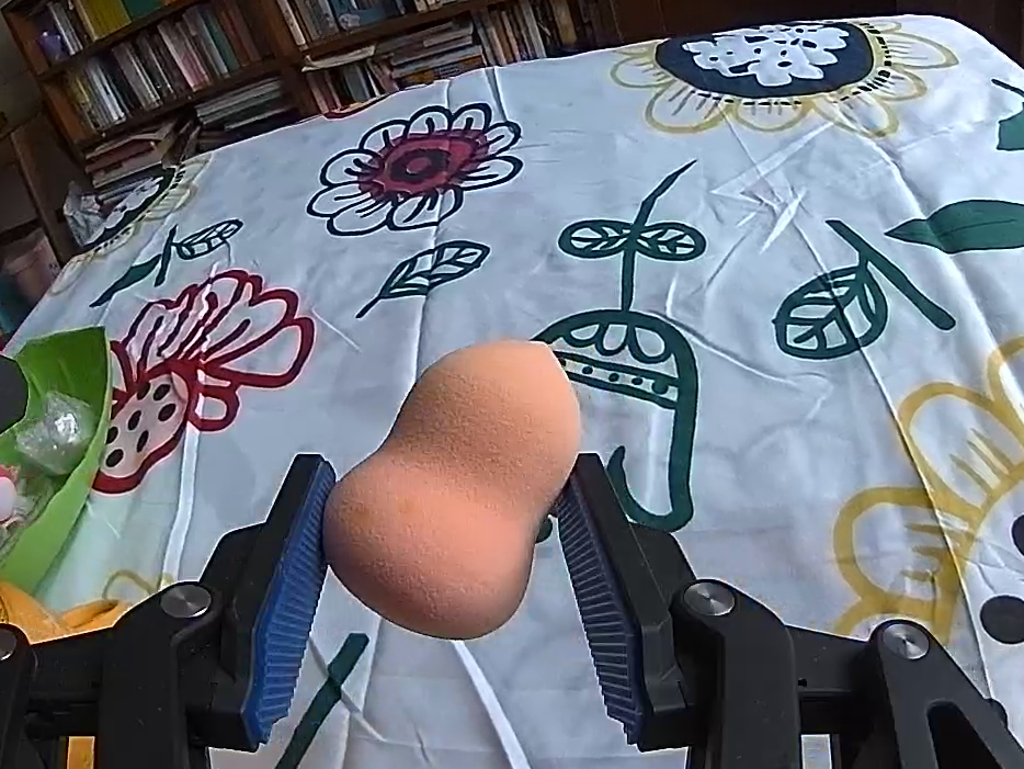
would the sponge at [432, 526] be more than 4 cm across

No

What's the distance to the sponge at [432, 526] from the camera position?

The depth is 94 mm.

